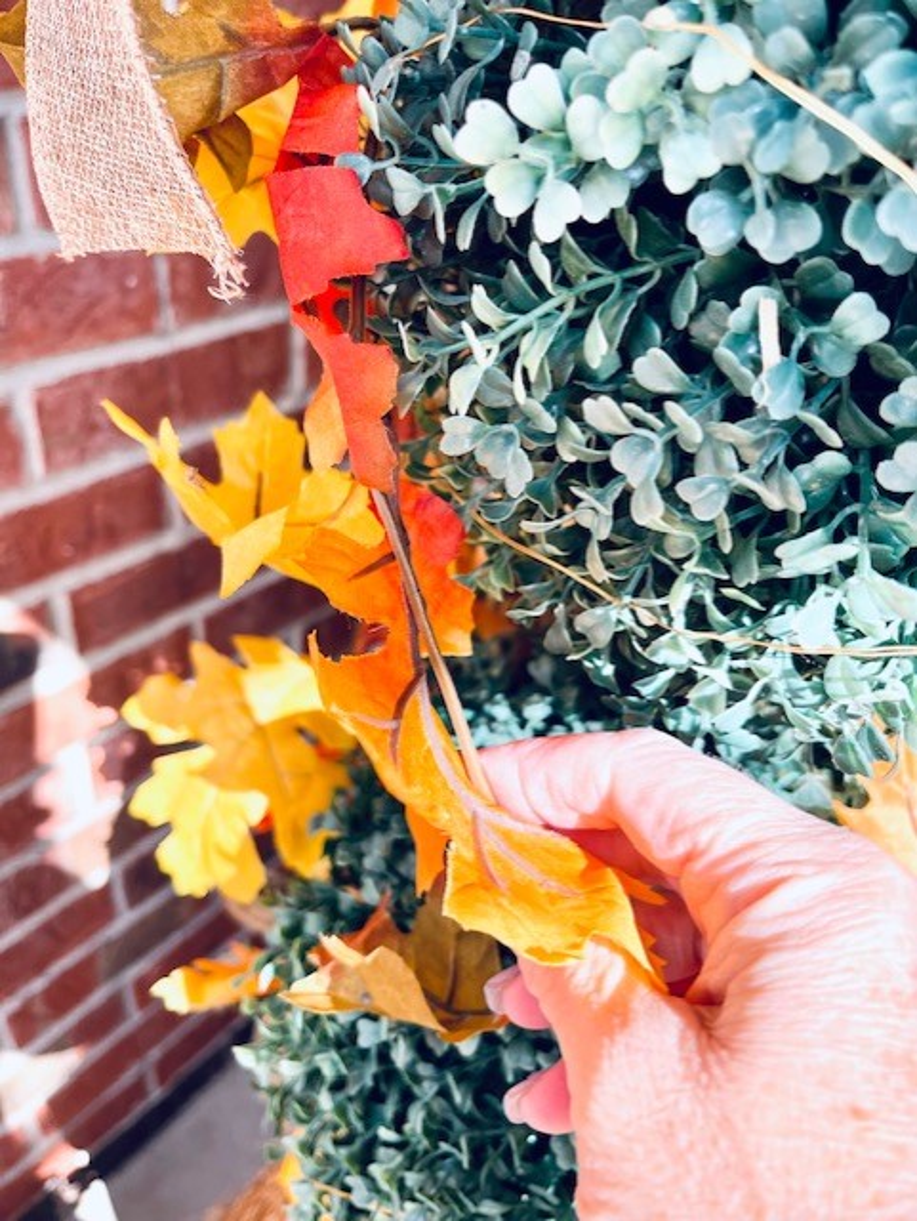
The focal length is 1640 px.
Measured along its longest side, the yellow leaf at (x=477, y=832) is about 11.0 cm.
